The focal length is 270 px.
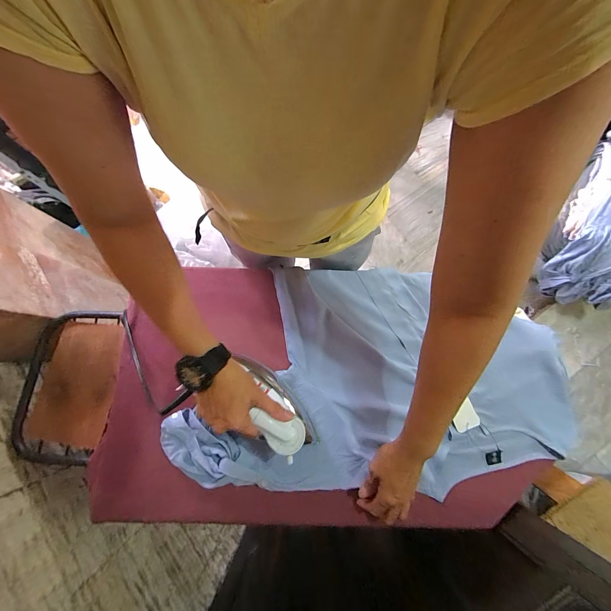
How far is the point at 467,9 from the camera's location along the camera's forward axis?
0.147 meters

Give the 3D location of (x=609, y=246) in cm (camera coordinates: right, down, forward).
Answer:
(114.2, -22.2, 101.4)

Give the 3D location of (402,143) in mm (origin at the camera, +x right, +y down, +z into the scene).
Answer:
(84, -141, 235)

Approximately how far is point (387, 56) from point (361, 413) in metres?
0.485

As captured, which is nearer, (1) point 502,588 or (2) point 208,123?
(2) point 208,123

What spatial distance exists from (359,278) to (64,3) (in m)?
0.502

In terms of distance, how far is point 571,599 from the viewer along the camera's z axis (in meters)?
0.320

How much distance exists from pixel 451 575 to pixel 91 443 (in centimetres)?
74.0

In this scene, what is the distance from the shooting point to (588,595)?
1.037 feet

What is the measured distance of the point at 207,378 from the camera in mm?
340

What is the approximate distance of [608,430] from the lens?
4.095ft

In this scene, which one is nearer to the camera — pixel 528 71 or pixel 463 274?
pixel 528 71

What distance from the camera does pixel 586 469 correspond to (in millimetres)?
1203

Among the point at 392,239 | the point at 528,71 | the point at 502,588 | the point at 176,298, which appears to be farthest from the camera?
the point at 392,239

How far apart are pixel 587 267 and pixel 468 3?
4.651ft

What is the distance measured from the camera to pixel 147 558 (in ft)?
1.984

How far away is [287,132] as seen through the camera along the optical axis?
0.737ft

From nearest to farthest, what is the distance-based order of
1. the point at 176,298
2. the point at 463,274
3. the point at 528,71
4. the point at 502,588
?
1. the point at 528,71
2. the point at 463,274
3. the point at 176,298
4. the point at 502,588

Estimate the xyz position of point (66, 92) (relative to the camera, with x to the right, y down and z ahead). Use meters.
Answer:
(-0.170, -0.151, 0.192)

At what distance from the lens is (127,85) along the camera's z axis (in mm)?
213

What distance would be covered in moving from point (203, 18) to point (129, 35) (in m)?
0.047

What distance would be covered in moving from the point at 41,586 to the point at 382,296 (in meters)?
0.756

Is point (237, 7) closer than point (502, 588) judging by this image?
Yes
